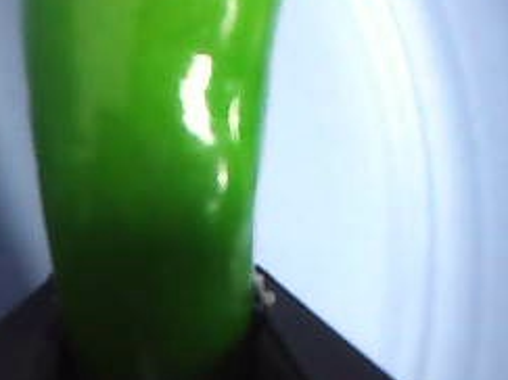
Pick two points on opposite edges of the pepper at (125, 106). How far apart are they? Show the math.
True size: about 2.5 cm
Endpoints: (32, 106), (264, 106)
Size in the image = 264 - 32 = 232 px
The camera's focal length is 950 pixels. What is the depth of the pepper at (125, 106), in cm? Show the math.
Distance from the camera = focal length * true size / size in the image = 950 * 2.5 / 232 = 10.2 cm
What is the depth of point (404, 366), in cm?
19.0
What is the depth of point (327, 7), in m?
0.196
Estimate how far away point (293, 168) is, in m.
0.189
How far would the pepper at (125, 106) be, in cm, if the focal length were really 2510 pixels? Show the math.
Distance from the camera = focal length * true size / size in the image = 2510 * 2.5 / 232 = 27.0 cm
